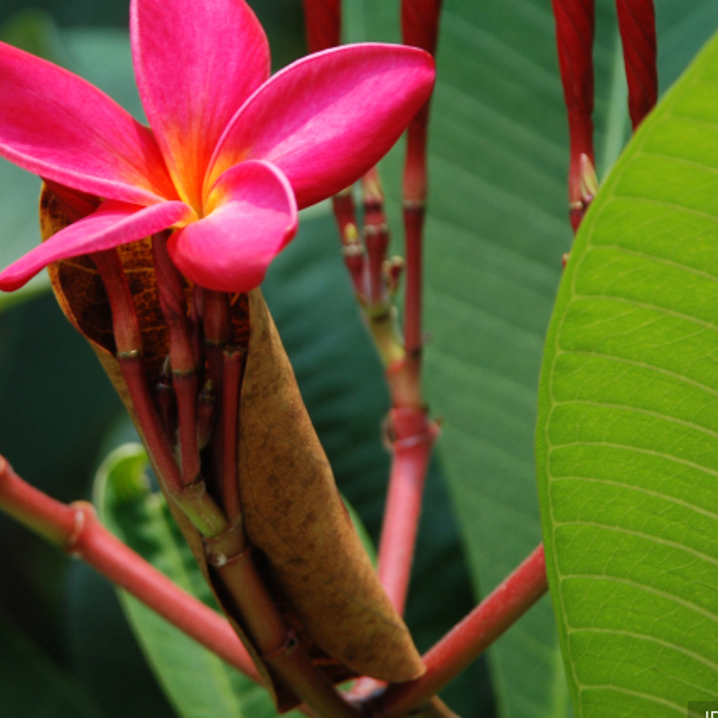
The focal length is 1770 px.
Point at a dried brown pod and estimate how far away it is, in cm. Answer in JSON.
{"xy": [267, 479], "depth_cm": 27.3}
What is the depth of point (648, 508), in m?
0.29
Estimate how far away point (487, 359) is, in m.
0.41
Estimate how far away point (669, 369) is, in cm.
27.9
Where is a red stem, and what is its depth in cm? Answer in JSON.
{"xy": [58, 519], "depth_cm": 30.9}
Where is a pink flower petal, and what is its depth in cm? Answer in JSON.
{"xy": [191, 54], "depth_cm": 27.1}
